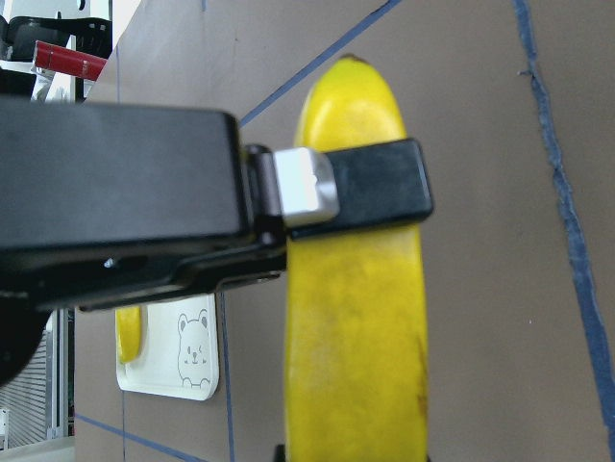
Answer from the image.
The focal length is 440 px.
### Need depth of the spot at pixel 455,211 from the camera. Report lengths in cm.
It's about 29.9 centimetres away.

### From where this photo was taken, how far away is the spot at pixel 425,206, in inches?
4.0 inches, roughly.

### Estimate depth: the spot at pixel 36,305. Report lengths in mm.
About 120 millimetres.

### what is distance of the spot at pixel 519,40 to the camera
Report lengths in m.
Close to 0.270 metres.

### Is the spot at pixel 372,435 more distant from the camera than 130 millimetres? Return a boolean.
False

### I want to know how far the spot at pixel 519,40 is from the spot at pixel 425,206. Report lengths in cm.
About 22.5 centimetres.

